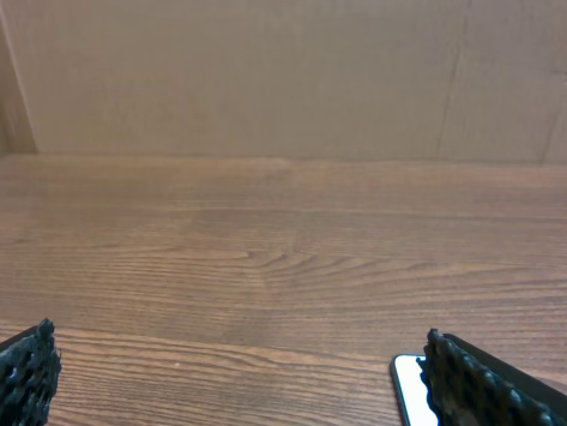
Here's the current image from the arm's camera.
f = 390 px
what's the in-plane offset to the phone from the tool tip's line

Right 11.3 centimetres, down 15.2 centimetres

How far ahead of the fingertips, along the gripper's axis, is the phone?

9.8 centimetres

